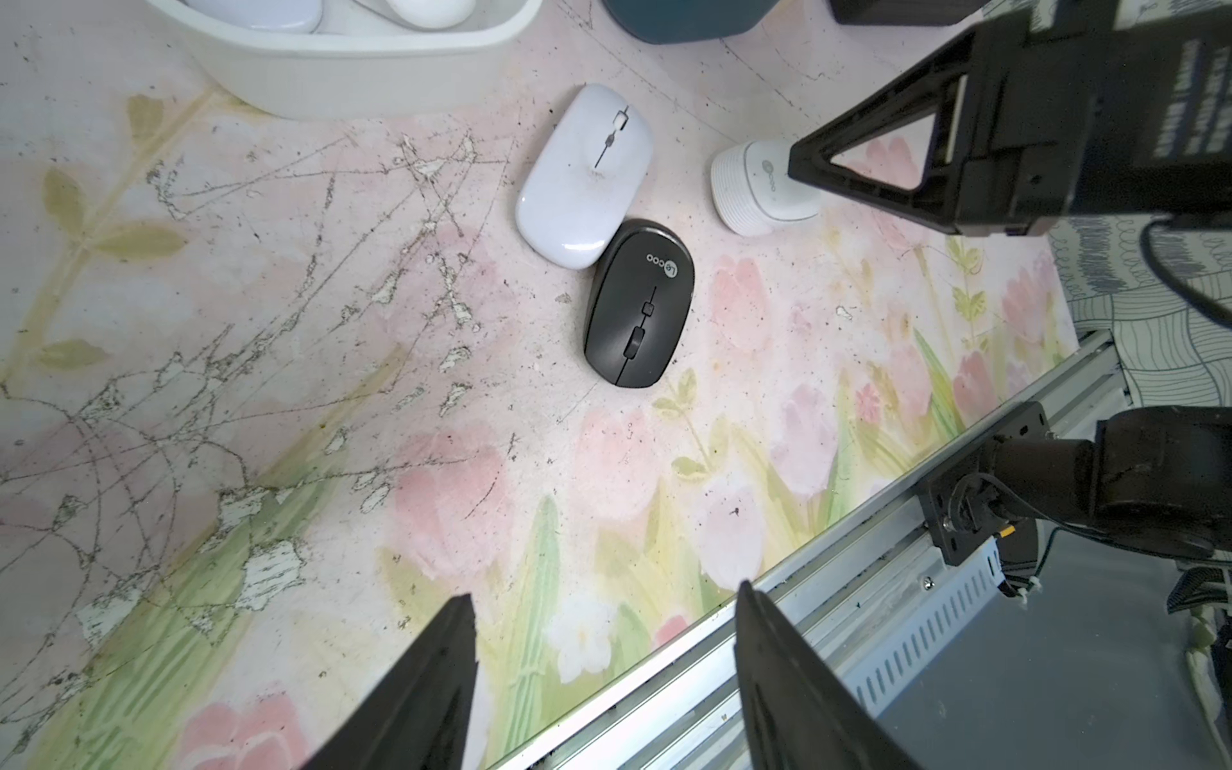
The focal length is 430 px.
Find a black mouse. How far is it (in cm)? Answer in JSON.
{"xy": [643, 274], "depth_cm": 24.3}
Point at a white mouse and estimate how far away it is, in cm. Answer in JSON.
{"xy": [592, 164], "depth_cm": 24.2}
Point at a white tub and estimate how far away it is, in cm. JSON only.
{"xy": [369, 68], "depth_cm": 18.2}
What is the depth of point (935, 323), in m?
0.392
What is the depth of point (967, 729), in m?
0.346
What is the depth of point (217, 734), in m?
0.178
